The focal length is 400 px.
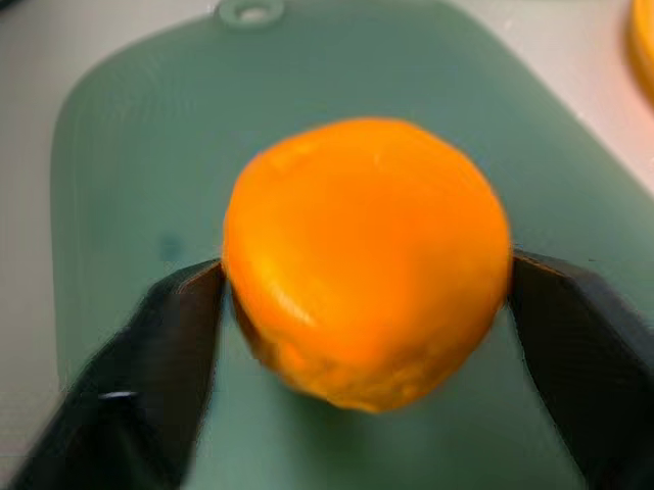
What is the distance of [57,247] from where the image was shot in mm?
150

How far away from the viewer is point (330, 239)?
0.240 feet

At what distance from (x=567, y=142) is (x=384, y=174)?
0.422ft

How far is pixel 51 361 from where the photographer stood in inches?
5.06

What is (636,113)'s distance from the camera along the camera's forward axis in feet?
0.574

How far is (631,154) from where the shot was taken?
16.3 centimetres

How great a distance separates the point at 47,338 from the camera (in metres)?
0.133

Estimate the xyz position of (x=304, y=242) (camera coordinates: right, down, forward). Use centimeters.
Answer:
(-0.3, 0.0, 7.3)

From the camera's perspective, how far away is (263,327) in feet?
0.246

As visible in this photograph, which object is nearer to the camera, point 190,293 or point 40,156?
point 190,293

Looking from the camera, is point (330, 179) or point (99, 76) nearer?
point (330, 179)

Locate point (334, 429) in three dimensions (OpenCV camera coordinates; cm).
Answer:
(0.3, 4.1, 9.0)

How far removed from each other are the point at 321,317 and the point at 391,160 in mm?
35

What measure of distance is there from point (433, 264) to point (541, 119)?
0.452 feet

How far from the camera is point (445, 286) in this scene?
0.235 ft

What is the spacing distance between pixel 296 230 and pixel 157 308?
0.028 metres

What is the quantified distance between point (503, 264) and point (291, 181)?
4.5cm

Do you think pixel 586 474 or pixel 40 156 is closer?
pixel 586 474

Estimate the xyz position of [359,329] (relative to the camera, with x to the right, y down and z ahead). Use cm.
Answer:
(0.6, 1.4, 6.7)

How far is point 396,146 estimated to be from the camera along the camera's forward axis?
3.25 inches
